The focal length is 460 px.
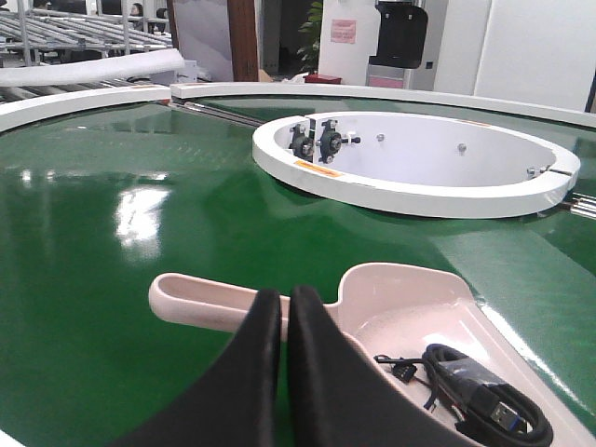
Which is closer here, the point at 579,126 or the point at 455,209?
the point at 455,209

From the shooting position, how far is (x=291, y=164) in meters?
0.698

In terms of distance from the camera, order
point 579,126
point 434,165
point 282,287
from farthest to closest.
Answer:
point 579,126
point 434,165
point 282,287

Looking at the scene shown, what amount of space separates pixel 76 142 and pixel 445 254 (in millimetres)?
699

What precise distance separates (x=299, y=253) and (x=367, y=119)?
2.342ft

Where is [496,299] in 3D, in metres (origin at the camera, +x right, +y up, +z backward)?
(0.206, -0.095, -0.453)

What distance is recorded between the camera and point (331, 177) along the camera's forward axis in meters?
0.654

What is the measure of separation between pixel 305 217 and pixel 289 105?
0.884 meters

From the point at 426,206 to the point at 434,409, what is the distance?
34.2 centimetres

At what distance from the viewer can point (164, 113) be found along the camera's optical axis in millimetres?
1188

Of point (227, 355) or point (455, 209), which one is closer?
point (227, 355)

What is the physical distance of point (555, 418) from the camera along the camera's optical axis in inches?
12.39

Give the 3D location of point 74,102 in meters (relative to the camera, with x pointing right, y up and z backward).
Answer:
(-0.501, 0.238, -1.103)

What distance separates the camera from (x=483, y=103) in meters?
1.568

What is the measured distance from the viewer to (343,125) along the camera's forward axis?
1126mm

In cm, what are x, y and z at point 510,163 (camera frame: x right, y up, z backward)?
(48.4, 8.5, -99.6)

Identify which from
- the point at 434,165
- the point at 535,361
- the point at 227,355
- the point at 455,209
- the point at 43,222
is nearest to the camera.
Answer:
the point at 227,355

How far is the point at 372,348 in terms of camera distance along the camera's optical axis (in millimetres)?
368

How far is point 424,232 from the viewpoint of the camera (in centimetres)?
58.9

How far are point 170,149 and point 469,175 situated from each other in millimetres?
693

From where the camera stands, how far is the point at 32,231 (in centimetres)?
52.6

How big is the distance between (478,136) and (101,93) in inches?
36.85

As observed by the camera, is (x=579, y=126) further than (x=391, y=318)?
Yes
